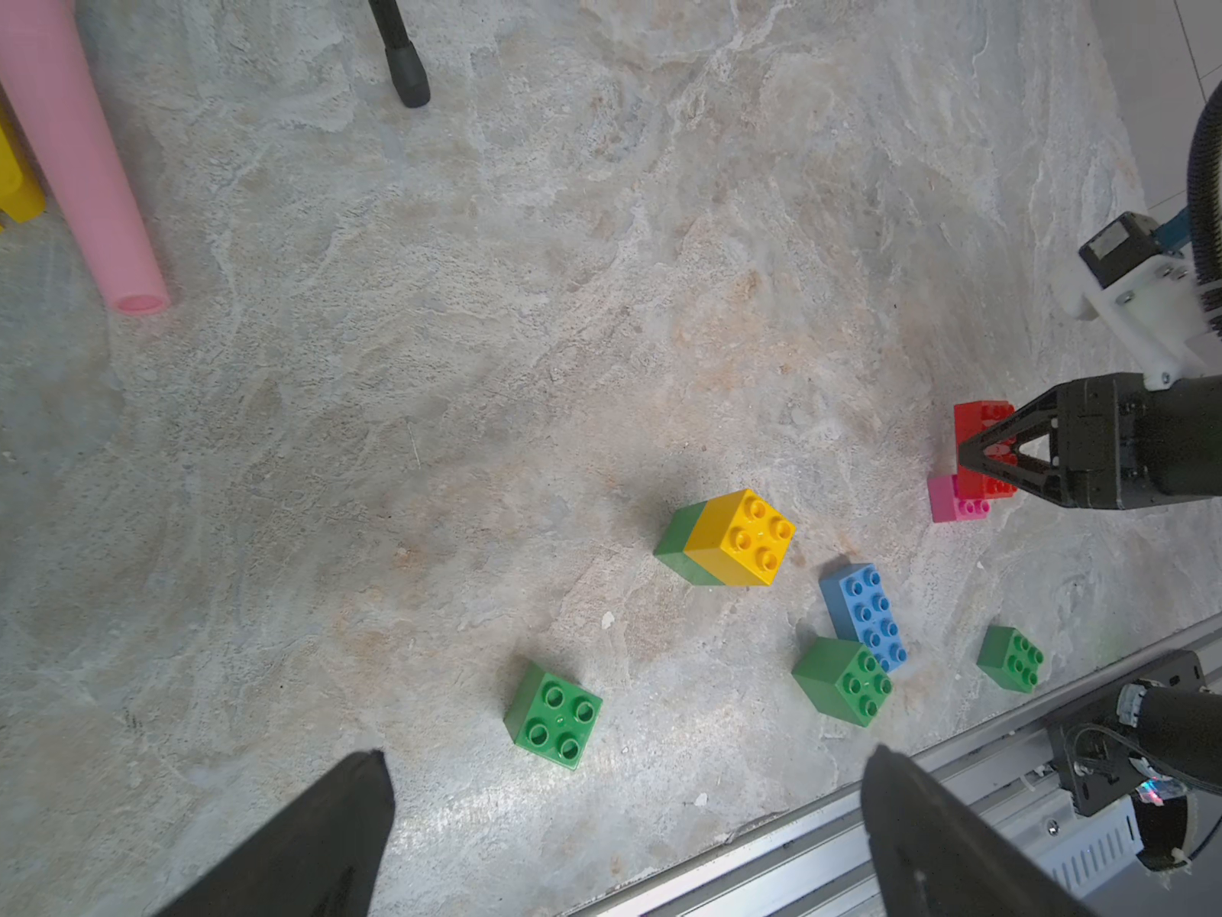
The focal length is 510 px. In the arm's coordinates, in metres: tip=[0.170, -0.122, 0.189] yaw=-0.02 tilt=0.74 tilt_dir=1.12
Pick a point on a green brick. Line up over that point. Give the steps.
Green brick: at (554, 711)
Going straight down, the gripper lands at: (501, 657)
Gap right in the picture ≈ 0.019 m
Gap up in the picture ≈ -0.019 m
Picture right, in the arm's axes = (cos(yaw), sin(yaw)) = (cos(-0.02), sin(-0.02)) = (1.000, -0.020)
Picture up, in the arm's axes = (-sin(yaw), cos(yaw)) = (0.020, 1.000)
Move = gap right × picture right + gap up × picture up = 0.019 × (1.000, -0.020) + (-0.019) × (0.020, 1.000) = (0.019, -0.019) m
Target = tip + move = (0.170, -0.122) + (0.019, -0.019) = (0.189, -0.141) m
Distance to move = √(0.019² + (-0.019)²) = 0.027 m
Lined up before moving (within 0.02 m)? 0.027 ≥ 0.02, so no
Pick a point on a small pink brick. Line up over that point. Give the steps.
Small pink brick: at (951, 510)
Going straight down, the gripper lands at: (501, 657)
Gap right in the picture ≈ 0.308 m
Gap up in the picture ≈ 0.082 m
Picture right, in the arm's axes = (cos(yaw), sin(yaw)) = (cos(-0.02), sin(-0.02)) = (1.000, -0.020)
Picture up, in the arm's axes = (-sin(yaw), cos(yaw)) = (0.020, 1.000)
Move = gap right × picture right + gap up × picture up = 0.308 × (1.000, -0.020) + 0.082 × (0.020, 1.000) = (0.310, 0.076) m
Target = tip + move = (0.170, -0.122) + (0.310, 0.076) = (0.480, -0.046) m
Distance to move = √(0.310² + 0.076²) = 0.319 m
Lined up before moving (within 0.02 m)? 0.319 ≥ 0.02, so no
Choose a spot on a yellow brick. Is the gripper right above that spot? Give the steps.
Yellow brick: at (742, 533)
Going straight down, the gripper lands at: (501, 657)
Gap right in the picture ≈ 0.095 m
Gap up in the picture ≈ 0.055 m
Picture right, in the arm's axes = (cos(yaw), sin(yaw)) = (cos(-0.02), sin(-0.02)) = (1.000, -0.020)
Picture up, in the arm's axes = (-sin(yaw), cos(yaw)) = (0.020, 1.000)
Move = gap right × picture right + gap up × picture up = 0.095 × (1.000, -0.020) + 0.055 × (0.020, 1.000) = (0.096, 0.053) m
Target = tip + move = (0.170, -0.122) + (0.096, 0.053) = (0.266, -0.069) m
Distance to move = √(0.096² + 0.053²) = 0.110 m
Lined up (within 0.02 m)? 0.110 ≥ 0.02, so no
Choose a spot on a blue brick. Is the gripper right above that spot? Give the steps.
Blue brick: at (859, 606)
Going straight down, the gripper lands at: (501, 657)
Gap right in the picture ≈ 0.214 m
Gap up in the picture ≈ 0.021 m
Picture right, in the arm's axes = (cos(yaw), sin(yaw)) = (cos(-0.02), sin(-0.02)) = (1.000, -0.020)
Picture up, in the arm's axes = (-sin(yaw), cos(yaw)) = (0.020, 1.000)
Move = gap right × picture right + gap up × picture up = 0.214 × (1.000, -0.020) + 0.021 × (0.020, 1.000) = (0.214, 0.017) m
Target = tip + move = (0.170, -0.122) + (0.214, 0.017) = (0.384, -0.105) m
Distance to move = √(0.214² + 0.017²) = 0.215 m
Lined up (within 0.02 m)? 0.215 ≥ 0.02, so no
